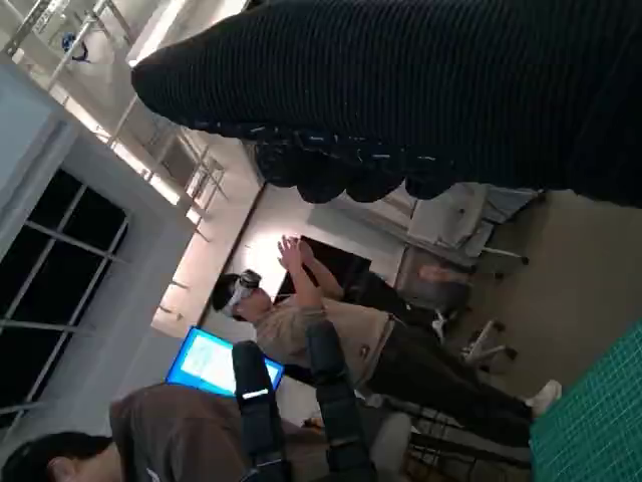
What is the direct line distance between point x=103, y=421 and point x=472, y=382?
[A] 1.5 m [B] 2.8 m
B
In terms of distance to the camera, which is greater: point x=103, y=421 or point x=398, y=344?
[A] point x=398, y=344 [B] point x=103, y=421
B
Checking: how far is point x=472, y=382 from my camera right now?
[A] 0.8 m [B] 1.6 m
B
